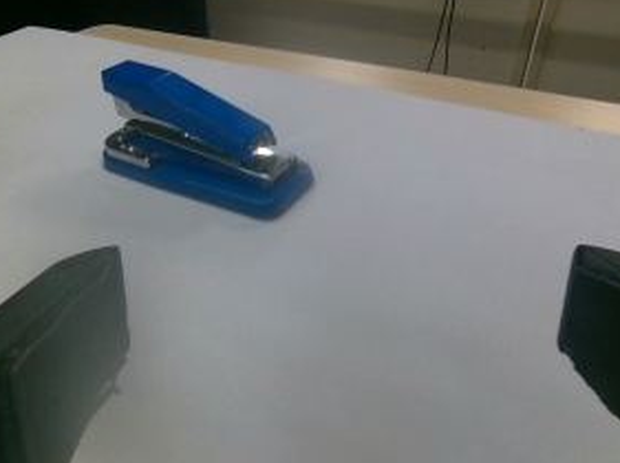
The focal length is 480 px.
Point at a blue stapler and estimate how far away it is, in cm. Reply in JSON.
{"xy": [190, 146], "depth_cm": 27.4}
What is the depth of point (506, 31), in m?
1.301
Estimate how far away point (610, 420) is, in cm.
16.0
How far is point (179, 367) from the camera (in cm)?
18.5
